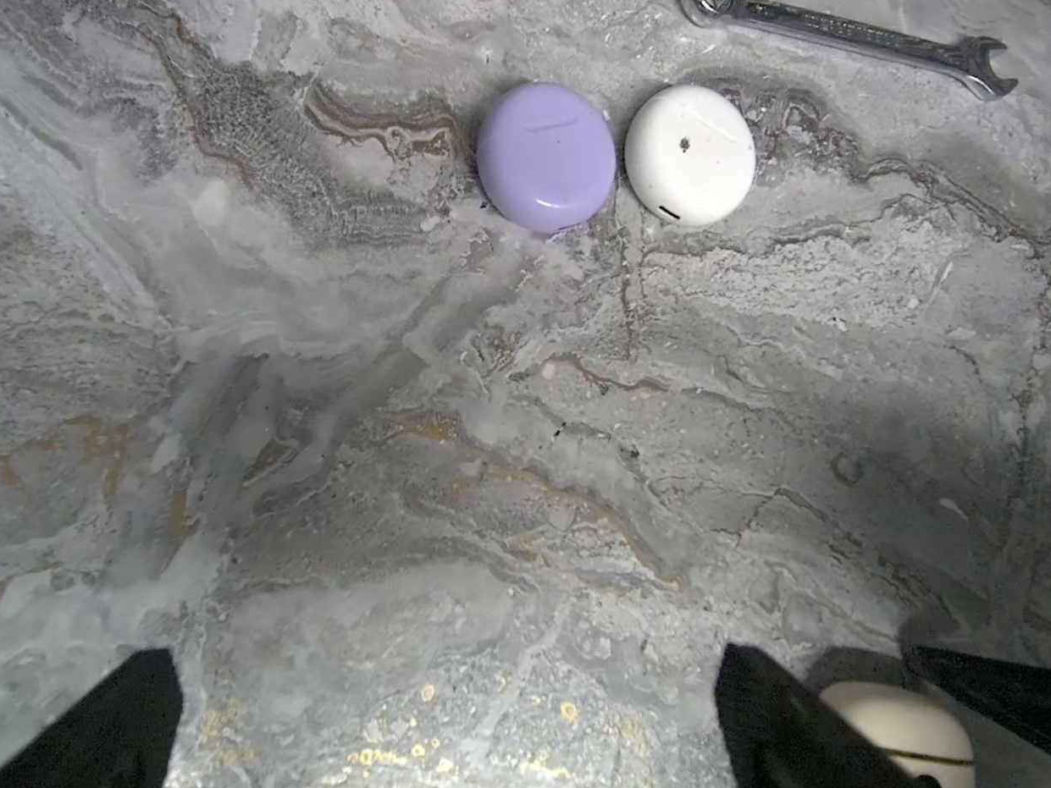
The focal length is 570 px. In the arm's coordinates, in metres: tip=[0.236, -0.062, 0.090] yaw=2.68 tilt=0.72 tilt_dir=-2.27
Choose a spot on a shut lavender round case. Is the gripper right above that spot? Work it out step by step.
Shut lavender round case: pixel (544, 153)
Spot straight below the gripper: (392, 603)
Gap right in the image ≈ 0.048 m
Gap up in the image ≈ 0.135 m
Image right, in the arm's axes = (cos(yaw), sin(yaw)) = (cos(2.68), sin(2.68)) = (-0.895, 0.445)
Image up, in the arm's axes = (-sin(yaw), cos(yaw)) = (-0.445, -0.895)
Move = gap right × image right + gap up × image up = 0.048 × (-0.895, 0.445) + 0.135 × (-0.445, -0.895) = (-0.103, -0.099) m
Goal = tip + move = (0.236, -0.062) + (-0.103, -0.099) = (0.133, -0.161) m
Length of the move = √((-0.103)² + (-0.099)²) = 0.143 m
Lined up (within 0.02 m)? 0.143 ≥ 0.02, so no
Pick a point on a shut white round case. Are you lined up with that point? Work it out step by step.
Shut white round case: pixel (689, 153)
Spot straight below the gripper: (392, 603)
Gap right in the image ≈ 0.102 m
Gap up in the image ≈ 0.141 m
Image right, in the arm's axes = (cos(yaw), sin(yaw)) = (cos(2.68), sin(2.68)) = (-0.895, 0.445)
Image up, in the arm's axes = (-sin(yaw), cos(yaw)) = (-0.445, -0.895)
Move = gap right × image right + gap up × image up = 0.102 × (-0.895, 0.445) + 0.141 × (-0.445, -0.895) = (-0.154, -0.081) m
Goal = tip + move = (0.236, -0.062) + (-0.154, -0.081) = (0.082, -0.143) m
Length of the move = √((-0.154)² + (-0.081)²) = 0.174 m
Lined up (within 0.02 m)? 0.174 ≥ 0.02, so no
